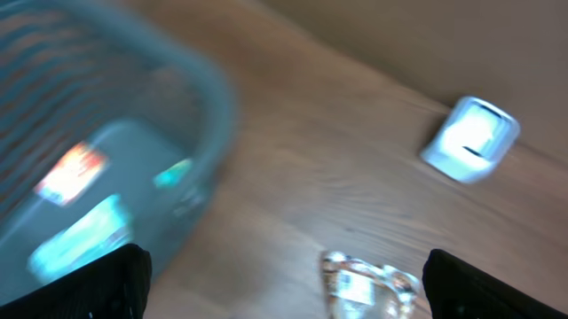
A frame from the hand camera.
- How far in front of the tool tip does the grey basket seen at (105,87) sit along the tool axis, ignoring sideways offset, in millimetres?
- 349 millimetres
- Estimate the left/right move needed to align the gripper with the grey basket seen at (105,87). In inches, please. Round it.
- 10 inches left
